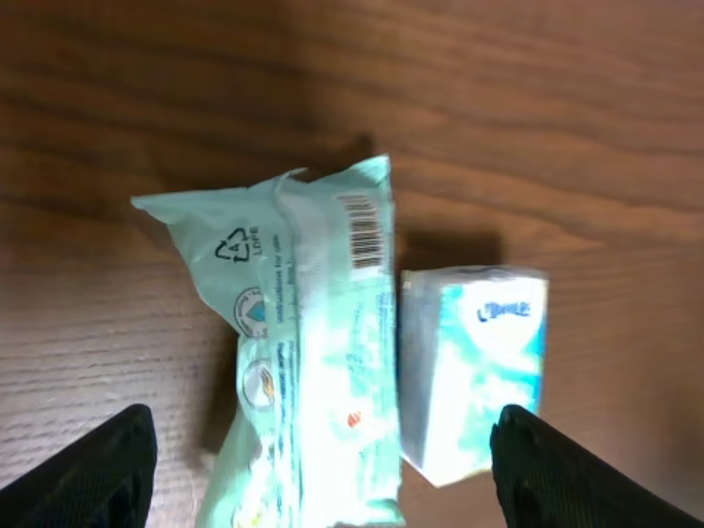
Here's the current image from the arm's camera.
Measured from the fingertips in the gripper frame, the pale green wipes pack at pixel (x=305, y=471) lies 0.3 cm to the left, 3.7 cm down and 2.2 cm forward.
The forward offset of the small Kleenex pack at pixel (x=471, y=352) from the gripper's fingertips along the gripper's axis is 6.1 cm.
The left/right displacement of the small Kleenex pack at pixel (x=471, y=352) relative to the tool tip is 5.2 cm to the right.
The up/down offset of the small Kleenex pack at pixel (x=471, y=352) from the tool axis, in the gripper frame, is 2.5 cm down.
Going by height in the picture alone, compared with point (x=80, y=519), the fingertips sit higher.
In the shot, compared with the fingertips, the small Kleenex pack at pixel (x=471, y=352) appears higher.
